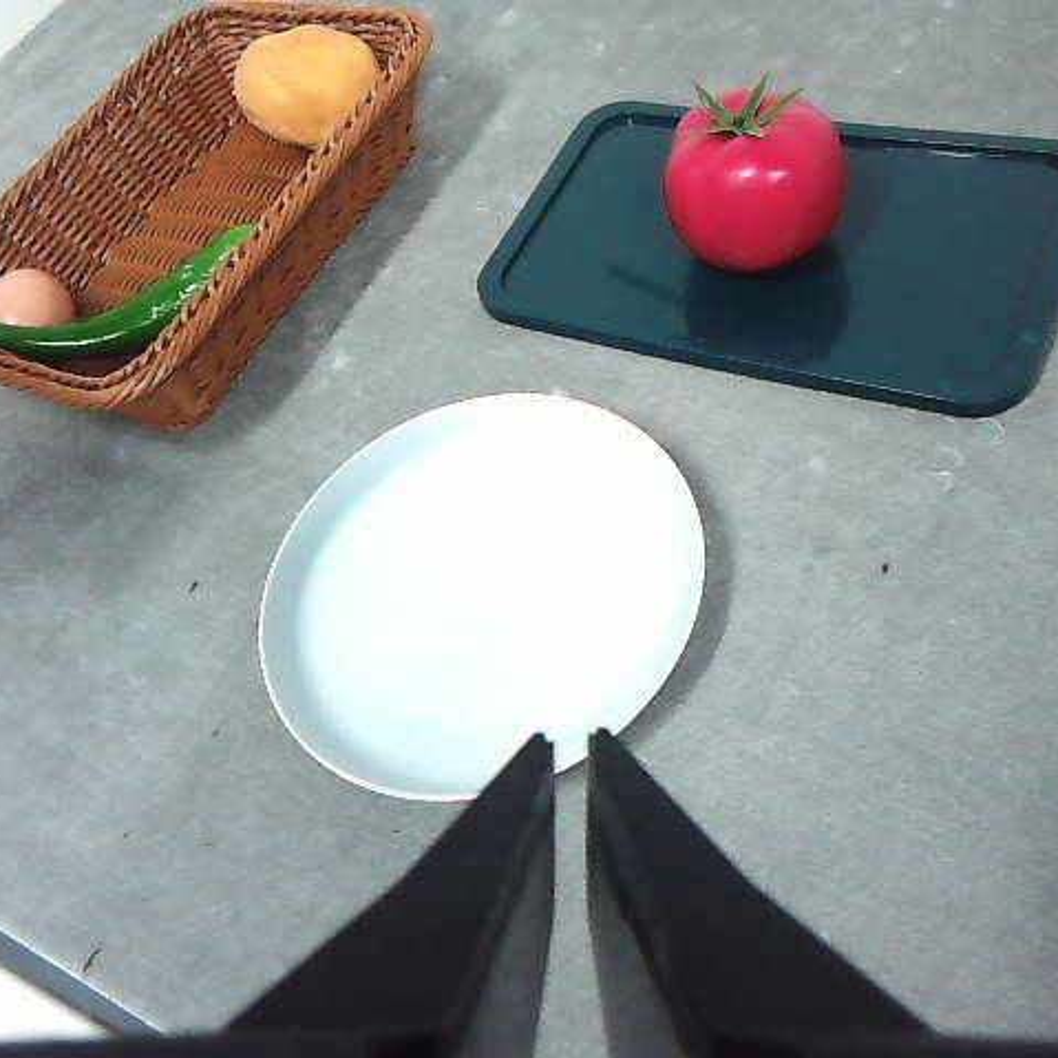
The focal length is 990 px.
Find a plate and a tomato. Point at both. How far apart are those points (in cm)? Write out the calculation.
Plate: at (487, 586), depth ≈ 41.1 cm
Tomato: at (756, 166), depth ≈ 41.8 cm
Offset in the image plane ≈ 20.9 cm
Depth offset = 41.8 − 41.1 = 0.7 cm
Distance = √(offset in the image plane² + depth offset²) = √(20.9² + 0.7²) = 20.9 cm
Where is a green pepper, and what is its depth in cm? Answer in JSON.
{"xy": [129, 325], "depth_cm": 50.2}
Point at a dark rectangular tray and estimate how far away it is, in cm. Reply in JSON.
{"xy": [928, 303], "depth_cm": 43.8}
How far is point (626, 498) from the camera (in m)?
0.414
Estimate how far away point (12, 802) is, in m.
0.412
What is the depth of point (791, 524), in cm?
39.9
